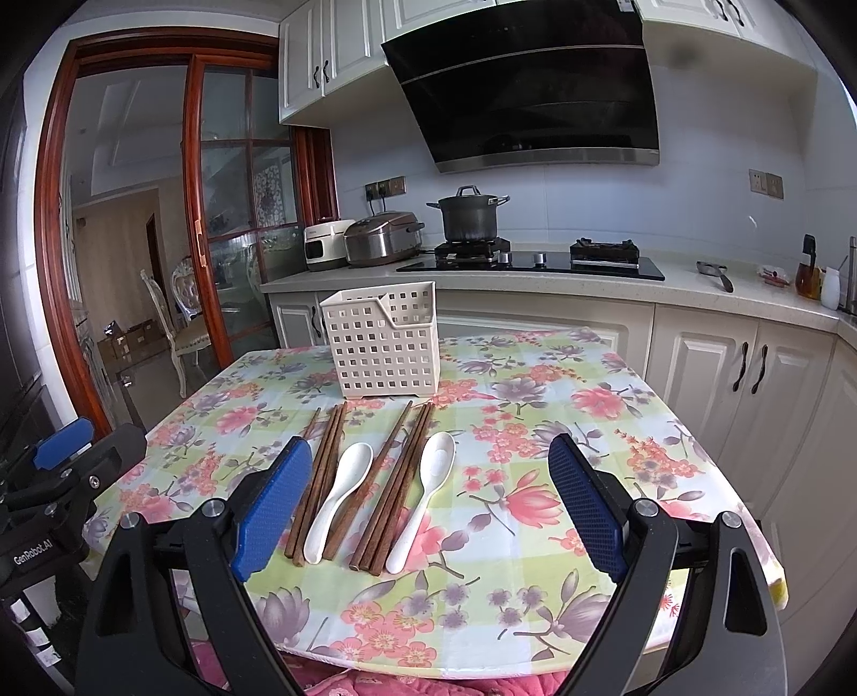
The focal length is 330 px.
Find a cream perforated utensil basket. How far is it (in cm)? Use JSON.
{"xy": [383, 340], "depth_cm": 43.2}
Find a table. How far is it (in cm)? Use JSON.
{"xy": [589, 429], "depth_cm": 34.8}
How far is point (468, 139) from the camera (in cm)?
107.8
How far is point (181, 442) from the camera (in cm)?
38.2
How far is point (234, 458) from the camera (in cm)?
35.2
